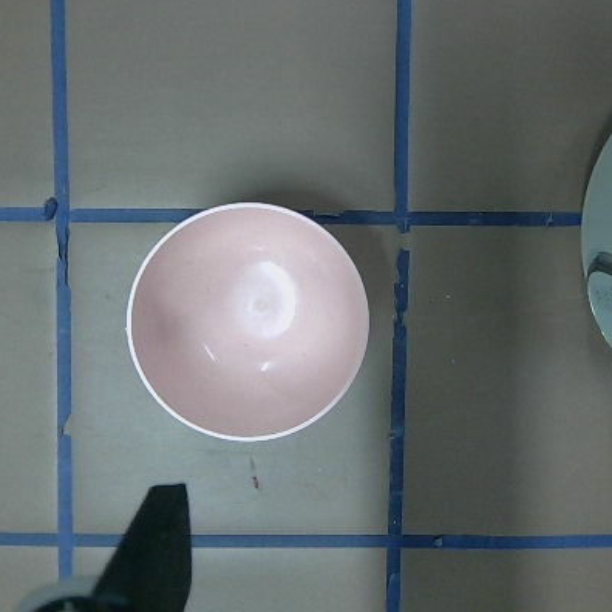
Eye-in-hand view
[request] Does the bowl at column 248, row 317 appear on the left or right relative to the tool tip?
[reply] Going by the photo, left.
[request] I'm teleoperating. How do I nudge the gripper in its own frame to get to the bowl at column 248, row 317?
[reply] It's 0.082m left, 0.031m down and 0.340m forward.
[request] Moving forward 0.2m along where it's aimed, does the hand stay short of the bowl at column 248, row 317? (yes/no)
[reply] Yes
